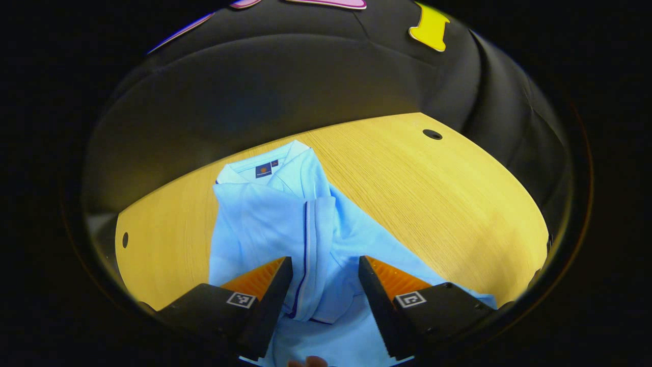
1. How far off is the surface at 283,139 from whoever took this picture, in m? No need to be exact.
0.32 m
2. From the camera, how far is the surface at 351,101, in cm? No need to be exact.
30 cm
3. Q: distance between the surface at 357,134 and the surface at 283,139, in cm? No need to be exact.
15 cm
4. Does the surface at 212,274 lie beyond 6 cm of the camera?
yes
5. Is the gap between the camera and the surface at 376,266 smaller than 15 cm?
yes
